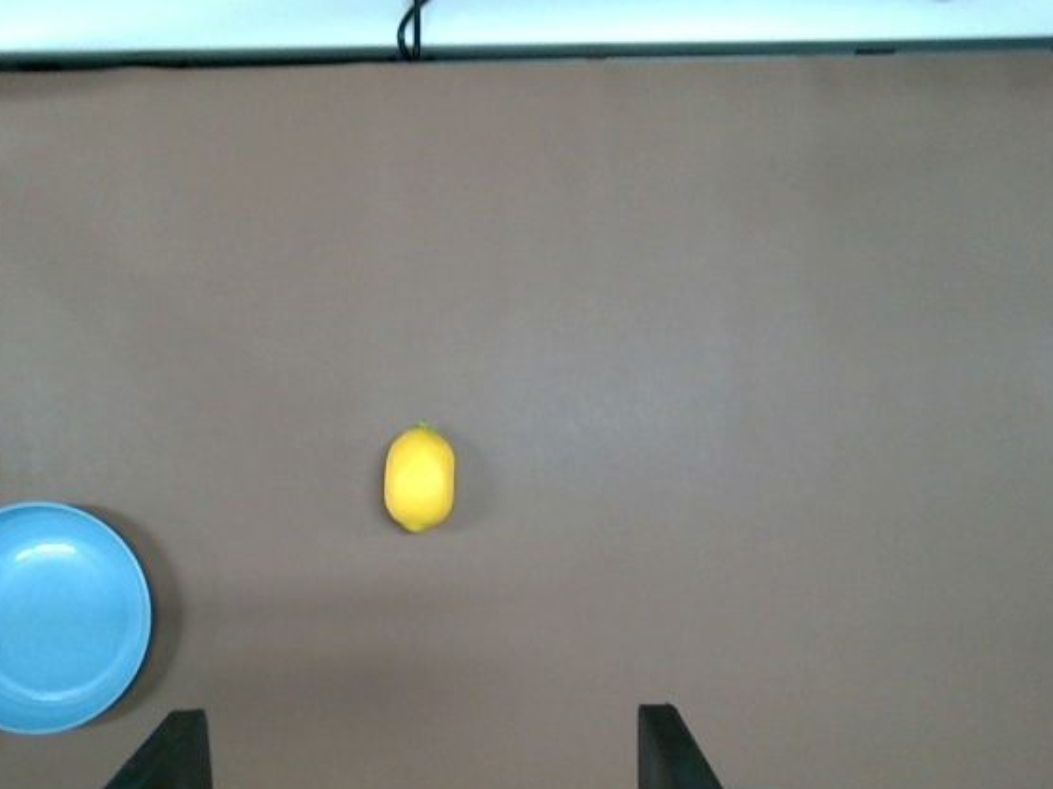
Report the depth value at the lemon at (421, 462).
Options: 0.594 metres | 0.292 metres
0.594 metres
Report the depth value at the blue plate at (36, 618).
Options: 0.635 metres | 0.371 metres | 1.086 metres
0.635 metres
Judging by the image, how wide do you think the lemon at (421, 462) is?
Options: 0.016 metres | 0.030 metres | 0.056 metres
0.056 metres
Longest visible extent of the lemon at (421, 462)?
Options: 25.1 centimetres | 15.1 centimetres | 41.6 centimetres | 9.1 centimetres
9.1 centimetres
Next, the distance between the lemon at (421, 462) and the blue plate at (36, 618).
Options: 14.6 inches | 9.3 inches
14.6 inches
